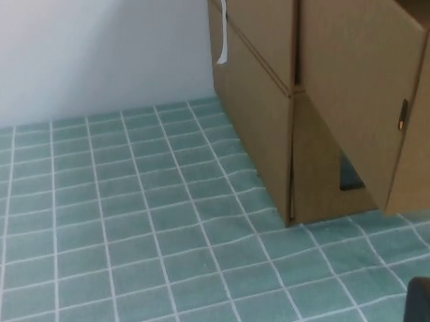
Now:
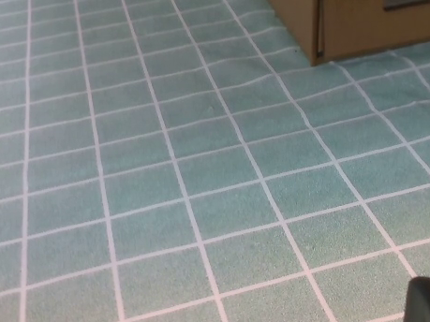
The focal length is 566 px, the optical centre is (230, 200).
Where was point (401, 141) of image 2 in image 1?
[352, 304]
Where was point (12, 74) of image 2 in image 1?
[41, 223]
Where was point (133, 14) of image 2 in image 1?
[141, 167]
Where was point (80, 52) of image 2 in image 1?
[97, 204]
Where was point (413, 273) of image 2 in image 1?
out of view
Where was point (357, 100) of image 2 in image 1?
[320, 263]
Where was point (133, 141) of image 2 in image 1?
[143, 294]
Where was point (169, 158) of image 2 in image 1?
[172, 312]
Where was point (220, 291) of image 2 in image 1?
out of view
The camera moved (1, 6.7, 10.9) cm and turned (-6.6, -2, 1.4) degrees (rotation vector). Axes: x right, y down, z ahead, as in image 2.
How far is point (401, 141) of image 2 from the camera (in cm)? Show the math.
Same point in image 1: (352, 304)
Lens distortion: small
Without the rotation = (352, 304) rotated by (6.6, 2, -1.4) degrees = (373, 235)
Shift in y = 235 - 141 = 94 px
Pixels from centre = 235 - 200 = 35 px
Depth = (focal length * move down - pixels from centre * move ahead) / shift = (566 * 6.7 - 35 * 10.9) / 94 = (3792.2 - 381.5) / 94 = 3410.7 / 94 = 36.3 cm
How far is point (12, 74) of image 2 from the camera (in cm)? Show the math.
Same point in image 1: (41, 223)
Lens distortion: small
Without the rotation = (41, 223) rotated by (6.6, 2, -1.4) degrees = (62, 162)
Shift in y = 162 - 74 = 88 px
Pixels from centre = 162 - 200 = -38 px
Depth = (focal length * move down - pixels from centre * move ahead) / shift = (566 * 6.7 - (-38) * 10.9) / 88 = (3792.2 - (-414.2)) / 88 = 4206.4 / 88 = 47.8 cm
